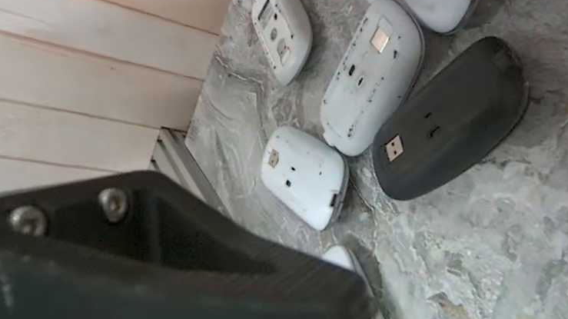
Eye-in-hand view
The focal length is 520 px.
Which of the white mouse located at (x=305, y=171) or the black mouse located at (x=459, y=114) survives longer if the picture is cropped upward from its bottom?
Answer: The black mouse
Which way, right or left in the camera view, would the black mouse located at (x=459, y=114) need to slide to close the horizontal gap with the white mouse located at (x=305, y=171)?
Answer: Left
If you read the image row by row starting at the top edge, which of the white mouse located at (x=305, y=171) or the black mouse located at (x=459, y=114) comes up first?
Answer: The black mouse
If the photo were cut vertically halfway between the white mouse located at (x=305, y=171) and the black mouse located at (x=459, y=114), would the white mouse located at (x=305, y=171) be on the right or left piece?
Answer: Left
